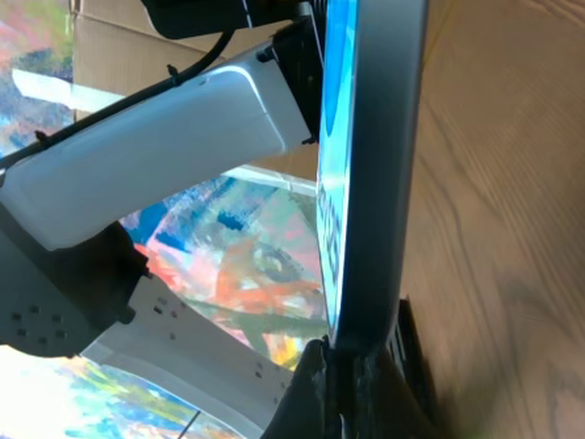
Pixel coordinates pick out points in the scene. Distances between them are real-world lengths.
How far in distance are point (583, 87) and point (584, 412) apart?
0.261 m

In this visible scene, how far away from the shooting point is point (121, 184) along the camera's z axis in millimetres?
271

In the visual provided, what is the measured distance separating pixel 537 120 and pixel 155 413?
5.125 ft

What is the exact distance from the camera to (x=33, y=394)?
1490 mm

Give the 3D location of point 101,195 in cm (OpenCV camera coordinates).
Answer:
(-11.7, -1.5, 27.6)

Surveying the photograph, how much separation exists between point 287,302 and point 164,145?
37.68 inches

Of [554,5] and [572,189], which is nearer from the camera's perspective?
[572,189]

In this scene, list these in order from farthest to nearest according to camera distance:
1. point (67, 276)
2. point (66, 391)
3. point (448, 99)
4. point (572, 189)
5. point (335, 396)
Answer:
point (66, 391) → point (448, 99) → point (572, 189) → point (67, 276) → point (335, 396)

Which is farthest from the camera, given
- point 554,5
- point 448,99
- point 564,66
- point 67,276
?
point 448,99

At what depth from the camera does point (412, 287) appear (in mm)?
597

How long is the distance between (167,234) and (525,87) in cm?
83.4

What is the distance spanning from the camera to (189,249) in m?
1.065

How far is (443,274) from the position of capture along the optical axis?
1.687ft

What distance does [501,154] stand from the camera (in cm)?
44.6

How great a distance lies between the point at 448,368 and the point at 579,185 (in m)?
0.238

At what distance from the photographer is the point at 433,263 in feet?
1.800

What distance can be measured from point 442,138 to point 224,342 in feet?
1.404

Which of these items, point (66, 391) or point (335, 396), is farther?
point (66, 391)

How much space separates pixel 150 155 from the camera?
0.258m

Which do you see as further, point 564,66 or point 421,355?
point 421,355

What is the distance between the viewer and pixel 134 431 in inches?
63.82

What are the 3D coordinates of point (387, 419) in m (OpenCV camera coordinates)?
(0.014, 0.030, 0.063)

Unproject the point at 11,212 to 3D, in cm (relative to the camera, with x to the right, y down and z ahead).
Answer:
(-17.5, -0.5, 28.2)
